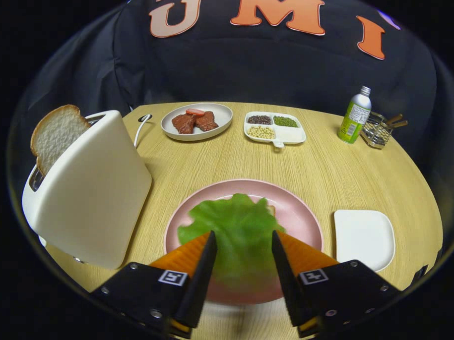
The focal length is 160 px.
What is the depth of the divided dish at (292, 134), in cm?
42.3
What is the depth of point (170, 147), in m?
0.36
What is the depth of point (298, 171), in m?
0.32
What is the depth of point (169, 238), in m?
0.17
